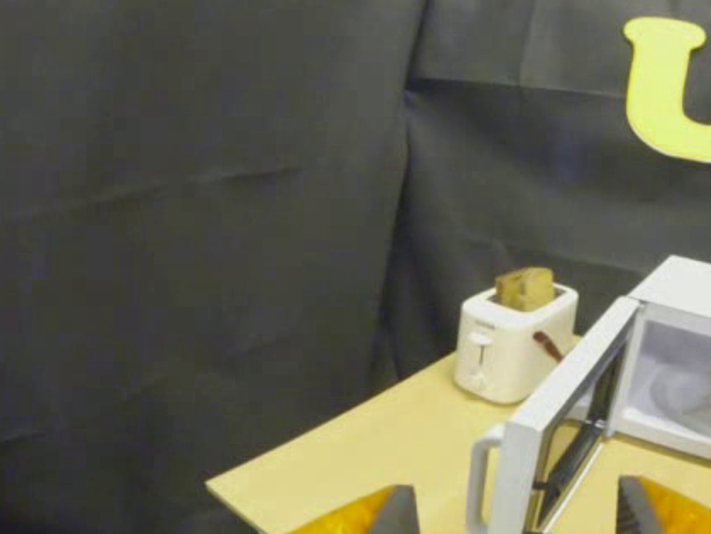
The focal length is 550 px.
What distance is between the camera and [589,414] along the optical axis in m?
0.680

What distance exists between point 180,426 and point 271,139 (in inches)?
25.46

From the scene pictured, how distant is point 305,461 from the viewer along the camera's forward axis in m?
0.710

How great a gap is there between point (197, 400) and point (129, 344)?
0.658 feet

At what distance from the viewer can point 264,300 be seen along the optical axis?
109.1 cm

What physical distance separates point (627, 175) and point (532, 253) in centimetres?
29.6

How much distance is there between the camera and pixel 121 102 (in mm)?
797

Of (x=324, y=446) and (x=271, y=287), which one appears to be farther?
(x=271, y=287)

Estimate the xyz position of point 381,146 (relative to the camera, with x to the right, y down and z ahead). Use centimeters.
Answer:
(5.1, -30.7, 120.3)

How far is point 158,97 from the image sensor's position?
841mm

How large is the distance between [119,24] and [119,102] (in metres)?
0.145

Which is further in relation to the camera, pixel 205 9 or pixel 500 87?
pixel 500 87

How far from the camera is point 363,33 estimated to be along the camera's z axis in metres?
1.086

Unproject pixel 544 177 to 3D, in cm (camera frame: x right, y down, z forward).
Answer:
(40.8, -22.7, 112.0)

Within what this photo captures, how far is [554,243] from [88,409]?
103.4 centimetres

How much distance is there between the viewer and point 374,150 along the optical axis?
3.917 feet

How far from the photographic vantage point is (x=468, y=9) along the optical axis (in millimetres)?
1155

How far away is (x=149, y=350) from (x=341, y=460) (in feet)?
1.423

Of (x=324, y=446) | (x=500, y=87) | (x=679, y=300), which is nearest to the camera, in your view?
(x=679, y=300)

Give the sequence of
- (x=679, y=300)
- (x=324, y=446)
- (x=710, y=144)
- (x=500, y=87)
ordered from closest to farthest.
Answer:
1. (x=679, y=300)
2. (x=324, y=446)
3. (x=710, y=144)
4. (x=500, y=87)

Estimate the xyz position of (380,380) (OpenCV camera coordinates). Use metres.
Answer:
(0.054, 0.334, 1.390)

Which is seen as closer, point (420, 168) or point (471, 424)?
point (471, 424)

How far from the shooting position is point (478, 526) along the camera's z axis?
49.7 cm
